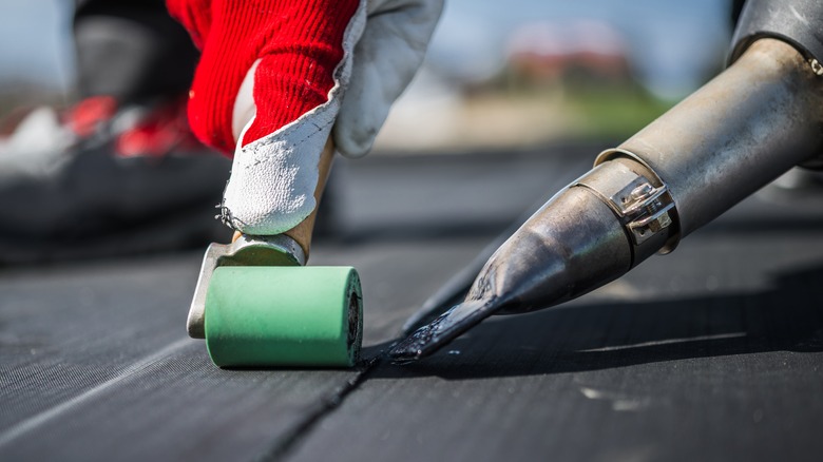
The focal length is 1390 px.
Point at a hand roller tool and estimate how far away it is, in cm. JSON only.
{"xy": [278, 301], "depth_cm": 38.0}
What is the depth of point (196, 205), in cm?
46.3
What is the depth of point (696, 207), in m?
0.387
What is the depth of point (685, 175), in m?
0.387
